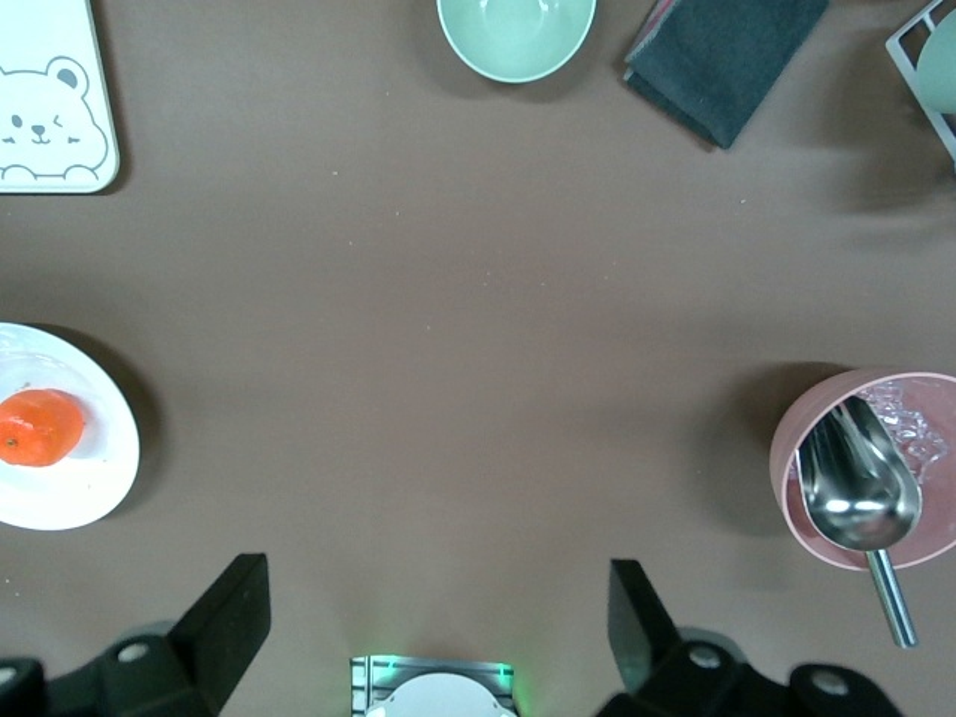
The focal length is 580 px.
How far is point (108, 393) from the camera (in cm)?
56.3
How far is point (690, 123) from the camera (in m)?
0.507
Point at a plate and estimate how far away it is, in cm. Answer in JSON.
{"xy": [67, 501], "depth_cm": 60.2}
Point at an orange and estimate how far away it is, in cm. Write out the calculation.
Location: (38, 426)
Edges: (41, 390), (41, 466)
Size in pixels = 466 - 390 = 76 px
Real size ≈ 7.4 cm
Distance = focal length * real size / size in pixels = 580 * 7.4 / 76 = 56.5 cm
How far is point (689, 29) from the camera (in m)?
0.477
